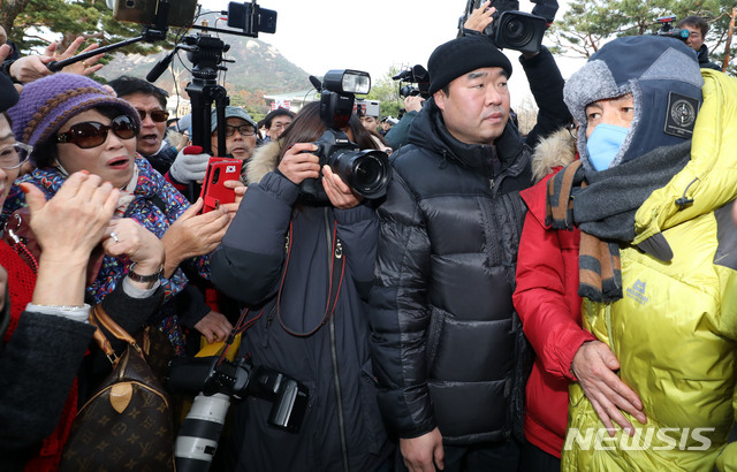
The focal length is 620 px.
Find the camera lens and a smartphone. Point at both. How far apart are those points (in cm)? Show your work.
Camera lens: pixel (364, 172), depth ≈ 122.2 cm
Smartphone: pixel (218, 182), depth ≈ 136.1 cm
Gap across the image ≈ 32.4 cm
Depth gap = 136.1 - 122.2 = 13.9 cm
Total distance = √(gap across the image² + depth gap²) = √(32.4² + 13.9²) = 35.3 cm
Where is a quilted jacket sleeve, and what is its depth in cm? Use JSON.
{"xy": [402, 313], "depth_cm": 130.4}
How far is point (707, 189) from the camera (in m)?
0.95
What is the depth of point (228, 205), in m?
1.37
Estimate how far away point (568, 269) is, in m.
1.25
